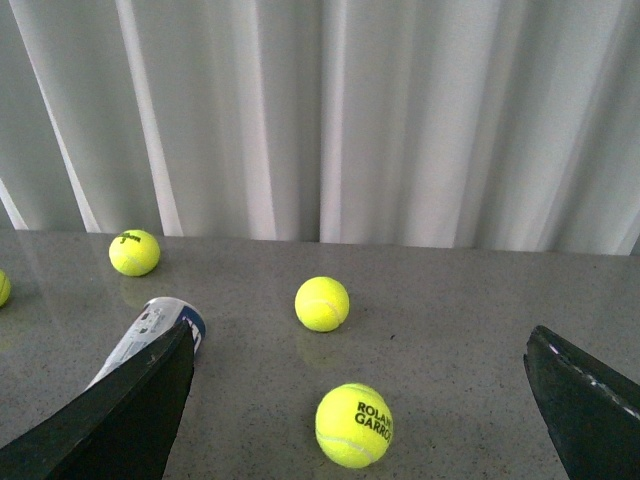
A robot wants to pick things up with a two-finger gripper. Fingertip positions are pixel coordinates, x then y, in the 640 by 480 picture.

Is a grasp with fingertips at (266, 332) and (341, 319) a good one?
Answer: No

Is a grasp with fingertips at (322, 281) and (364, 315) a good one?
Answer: No

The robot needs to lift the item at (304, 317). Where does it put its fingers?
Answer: [[287, 301], [356, 314]]

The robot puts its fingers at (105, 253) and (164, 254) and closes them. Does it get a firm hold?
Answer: Yes

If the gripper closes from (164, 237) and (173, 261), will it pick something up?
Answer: No

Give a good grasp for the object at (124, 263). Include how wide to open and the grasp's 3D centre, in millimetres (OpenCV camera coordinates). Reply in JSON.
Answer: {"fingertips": [[104, 261], [166, 247]], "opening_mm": 87, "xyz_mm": [-275, 14, 593]}

